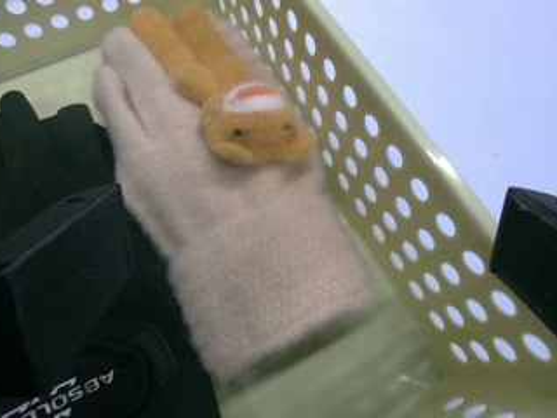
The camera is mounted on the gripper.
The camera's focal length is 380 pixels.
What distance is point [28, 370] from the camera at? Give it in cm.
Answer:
6.2 centimetres.
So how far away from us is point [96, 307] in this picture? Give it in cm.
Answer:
8.0 centimetres.
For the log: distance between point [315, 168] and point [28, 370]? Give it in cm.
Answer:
13.1 centimetres.
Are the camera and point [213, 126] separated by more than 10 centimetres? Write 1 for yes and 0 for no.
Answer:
1
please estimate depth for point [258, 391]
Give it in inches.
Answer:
6.6 inches.
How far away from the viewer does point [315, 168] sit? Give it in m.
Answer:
0.171 metres.
